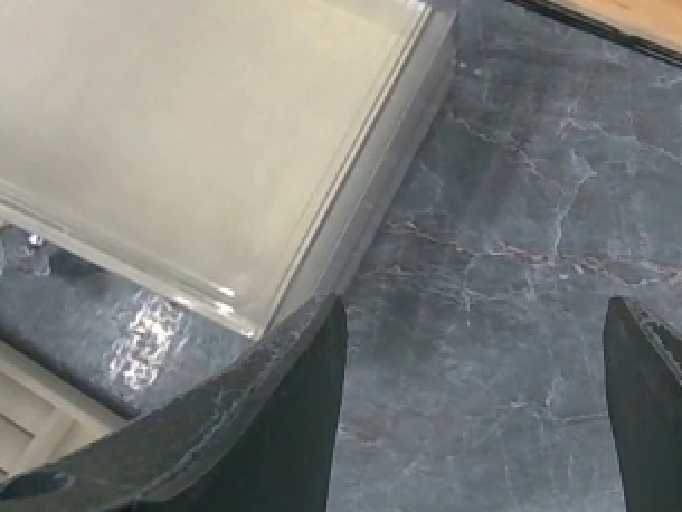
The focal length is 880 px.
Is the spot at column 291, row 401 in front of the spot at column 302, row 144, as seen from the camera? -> yes
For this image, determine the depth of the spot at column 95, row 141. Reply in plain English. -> Its depth is about 343 mm.
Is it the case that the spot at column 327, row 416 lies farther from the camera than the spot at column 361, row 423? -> no
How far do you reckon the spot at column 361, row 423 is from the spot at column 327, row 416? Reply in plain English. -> 222 mm
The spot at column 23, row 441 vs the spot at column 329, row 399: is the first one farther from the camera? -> yes
